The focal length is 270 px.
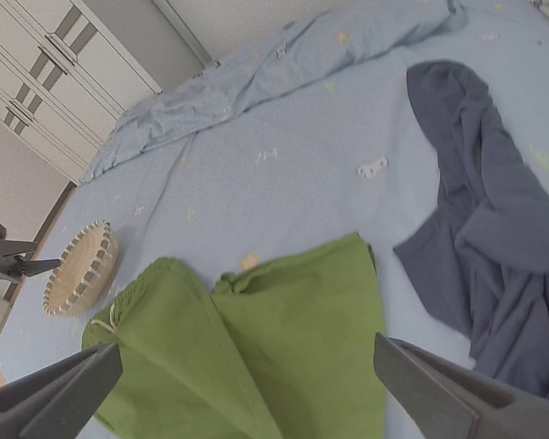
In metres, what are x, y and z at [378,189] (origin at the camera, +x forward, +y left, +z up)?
(0.381, -0.148, 0.042)

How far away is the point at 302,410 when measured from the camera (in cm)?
25.9

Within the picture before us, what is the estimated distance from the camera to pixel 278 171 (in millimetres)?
505

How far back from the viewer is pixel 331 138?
488mm

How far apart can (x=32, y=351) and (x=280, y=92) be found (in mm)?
1034

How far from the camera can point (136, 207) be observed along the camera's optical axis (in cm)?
71.8

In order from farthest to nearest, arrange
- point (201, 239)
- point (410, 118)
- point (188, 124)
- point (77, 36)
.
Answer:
point (77, 36)
point (188, 124)
point (201, 239)
point (410, 118)

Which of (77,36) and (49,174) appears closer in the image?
(77,36)

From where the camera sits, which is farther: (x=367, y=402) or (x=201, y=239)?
(x=201, y=239)

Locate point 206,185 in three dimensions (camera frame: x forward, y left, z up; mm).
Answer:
(597, 152, 76)

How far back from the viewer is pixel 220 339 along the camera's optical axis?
0.31 m

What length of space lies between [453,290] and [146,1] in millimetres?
1924

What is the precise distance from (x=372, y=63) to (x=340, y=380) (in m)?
0.62

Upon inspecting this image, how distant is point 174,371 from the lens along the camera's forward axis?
273 millimetres

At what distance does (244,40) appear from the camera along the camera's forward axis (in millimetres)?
1505

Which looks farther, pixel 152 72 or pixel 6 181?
pixel 6 181

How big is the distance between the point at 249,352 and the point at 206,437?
11.7 cm

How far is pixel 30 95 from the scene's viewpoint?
51.87 inches

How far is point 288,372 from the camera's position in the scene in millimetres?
292

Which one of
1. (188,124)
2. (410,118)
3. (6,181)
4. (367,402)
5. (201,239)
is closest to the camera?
(367,402)

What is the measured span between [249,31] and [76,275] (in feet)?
5.24

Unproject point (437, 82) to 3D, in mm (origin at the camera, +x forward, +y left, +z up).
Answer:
(394, -276, 222)

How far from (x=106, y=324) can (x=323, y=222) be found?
408mm
